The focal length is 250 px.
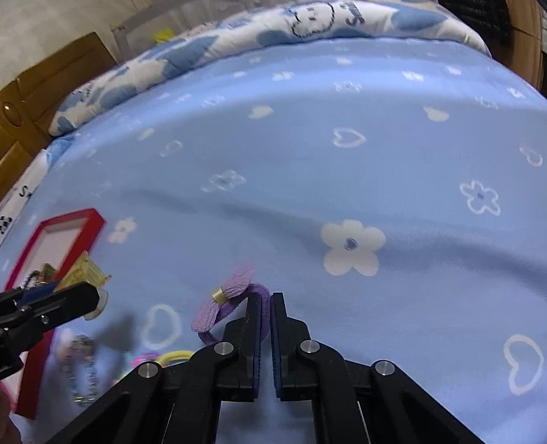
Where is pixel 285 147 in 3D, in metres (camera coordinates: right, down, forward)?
(0.014, -0.082, 0.259)

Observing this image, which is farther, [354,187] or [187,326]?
[354,187]

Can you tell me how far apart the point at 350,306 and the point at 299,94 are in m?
0.33

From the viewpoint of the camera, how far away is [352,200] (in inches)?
7.49

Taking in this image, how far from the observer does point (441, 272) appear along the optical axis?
129 mm

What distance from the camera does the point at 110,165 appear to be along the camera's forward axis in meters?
0.39

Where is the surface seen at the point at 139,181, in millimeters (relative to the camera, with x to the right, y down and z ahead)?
(-187, -60, 305)

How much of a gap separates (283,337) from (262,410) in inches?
2.51

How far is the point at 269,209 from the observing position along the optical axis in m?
0.20

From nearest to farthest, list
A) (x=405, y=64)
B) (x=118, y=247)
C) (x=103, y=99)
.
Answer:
(x=118, y=247)
(x=405, y=64)
(x=103, y=99)

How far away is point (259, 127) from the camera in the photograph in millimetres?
302

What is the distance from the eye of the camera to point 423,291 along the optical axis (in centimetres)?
12.6

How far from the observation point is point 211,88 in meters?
0.49

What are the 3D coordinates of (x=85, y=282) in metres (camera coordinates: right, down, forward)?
(-0.105, 0.032, 0.104)

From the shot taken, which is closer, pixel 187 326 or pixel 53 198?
pixel 187 326

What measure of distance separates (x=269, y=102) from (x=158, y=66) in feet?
2.33

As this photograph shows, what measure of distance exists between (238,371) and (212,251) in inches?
5.18

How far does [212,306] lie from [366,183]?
0.16 meters

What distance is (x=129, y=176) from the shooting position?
1.067 feet

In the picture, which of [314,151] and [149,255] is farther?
[314,151]

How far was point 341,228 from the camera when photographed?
170 mm

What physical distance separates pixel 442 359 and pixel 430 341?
14mm

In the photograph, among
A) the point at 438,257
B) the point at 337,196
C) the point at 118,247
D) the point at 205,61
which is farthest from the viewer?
the point at 205,61
